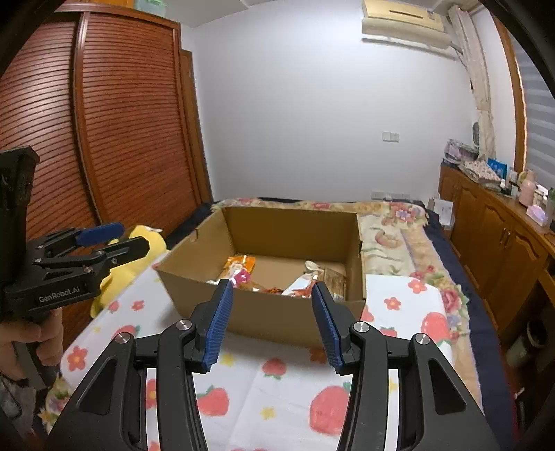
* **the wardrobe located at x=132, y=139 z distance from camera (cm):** 79
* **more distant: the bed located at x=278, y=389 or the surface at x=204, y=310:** bed located at x=278, y=389
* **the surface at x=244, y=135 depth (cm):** 205
